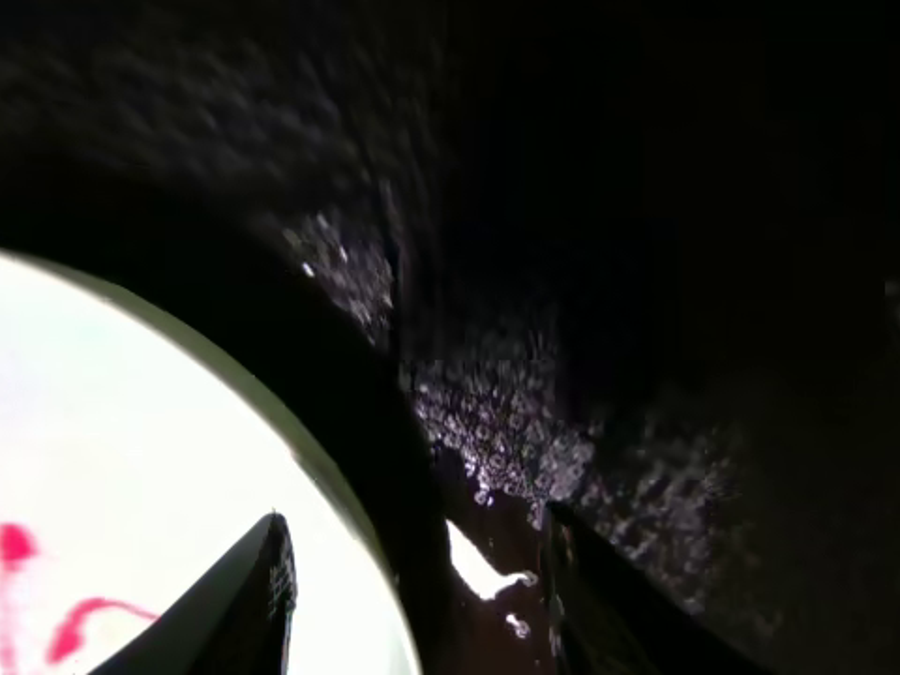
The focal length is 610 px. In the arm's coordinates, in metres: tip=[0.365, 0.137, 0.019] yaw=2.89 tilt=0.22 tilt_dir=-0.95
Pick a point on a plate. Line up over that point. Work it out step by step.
Plate: at (30, 413)
Going straight down, the gripper lands at: (422, 472)
Gap right in the image ≈ -0.085 m
Gap up in the image ≈ 0.007 m
Image right, in the arm's axes = (cos(yaw), sin(yaw)) = (cos(2.89), sin(2.89)) = (-0.969, 0.249)
Image up, in the arm's axes = (-sin(yaw), cos(yaw)) = (-0.249, -0.969)
Move = gap right × image right + gap up × image up = -0.085 × (-0.969, 0.249) + 0.007 × (-0.249, -0.969) = (0.081, -0.028) m
Goal = tip + move = (0.365, 0.137) + (0.081, -0.028) = (0.446, 0.109) m
Length of the move = √(0.081² + (-0.028)²) = 0.086 m
Lined up before moving (within 0.02 m)? 0.086 ≥ 0.02, so no
